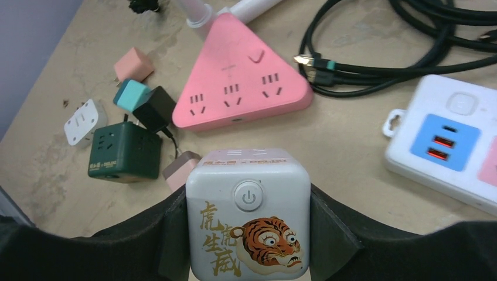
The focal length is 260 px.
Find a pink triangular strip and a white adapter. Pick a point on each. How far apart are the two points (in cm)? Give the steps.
Pink triangular strip: at (246, 76), depth ≈ 25.3 cm
White adapter: at (85, 120), depth ≈ 36.6 cm
Difference across the image ≈ 23.9 cm
Depth difference = 36.6 − 25.3 = 11.3 cm
Straight-line distance = √(difference across the image² + depth difference²) = √(23.9² + 11.3²) = 26.4 cm
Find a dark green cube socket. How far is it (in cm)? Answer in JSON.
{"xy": [125, 153], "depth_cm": 26.4}
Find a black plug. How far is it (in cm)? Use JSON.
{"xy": [153, 108], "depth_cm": 27.5}
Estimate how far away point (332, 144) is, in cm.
23.7
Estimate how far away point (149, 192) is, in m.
0.30
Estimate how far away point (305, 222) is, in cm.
10.9
